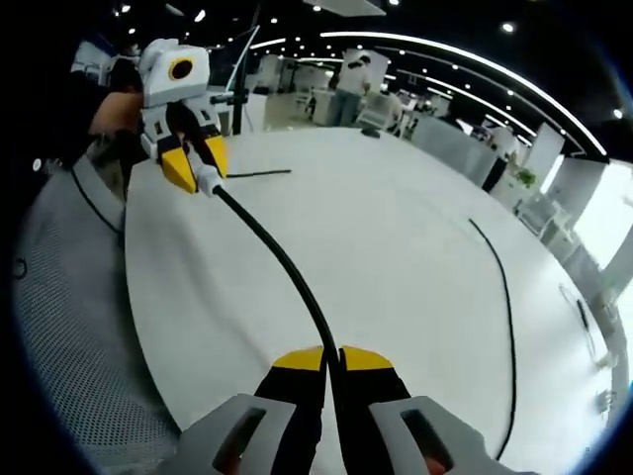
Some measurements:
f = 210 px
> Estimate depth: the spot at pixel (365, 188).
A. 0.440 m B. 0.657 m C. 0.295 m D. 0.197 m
A. 0.440 m
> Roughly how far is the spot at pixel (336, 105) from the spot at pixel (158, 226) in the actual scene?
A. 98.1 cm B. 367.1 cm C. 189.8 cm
B. 367.1 cm
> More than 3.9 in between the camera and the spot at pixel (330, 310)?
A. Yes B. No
A. Yes
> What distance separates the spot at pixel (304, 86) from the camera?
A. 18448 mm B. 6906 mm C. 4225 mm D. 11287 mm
C. 4225 mm
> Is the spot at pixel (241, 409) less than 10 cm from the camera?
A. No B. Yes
B. Yes
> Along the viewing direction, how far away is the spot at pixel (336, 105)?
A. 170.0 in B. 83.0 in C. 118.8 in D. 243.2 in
C. 118.8 in
